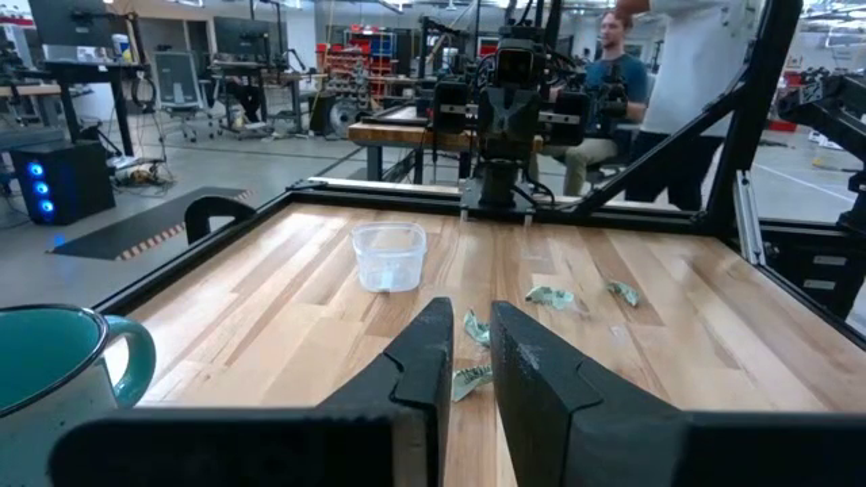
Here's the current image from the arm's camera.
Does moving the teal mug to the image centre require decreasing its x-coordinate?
No

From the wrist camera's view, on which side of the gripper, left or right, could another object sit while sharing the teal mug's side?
Left

